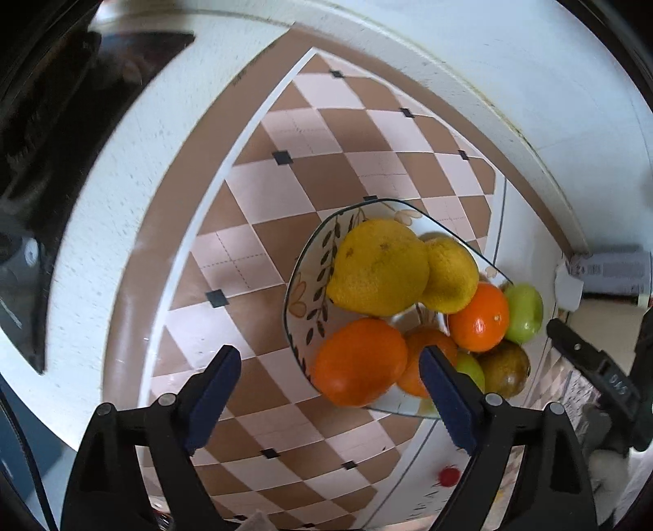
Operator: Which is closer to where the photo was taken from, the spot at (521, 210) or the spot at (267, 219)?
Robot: the spot at (267, 219)
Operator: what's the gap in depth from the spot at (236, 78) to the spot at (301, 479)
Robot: 25 mm
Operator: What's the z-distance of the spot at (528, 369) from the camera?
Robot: 179 mm
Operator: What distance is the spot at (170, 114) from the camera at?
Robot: 152 mm
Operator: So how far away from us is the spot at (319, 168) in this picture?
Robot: 190 mm
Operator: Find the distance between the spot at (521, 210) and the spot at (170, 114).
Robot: 432 mm
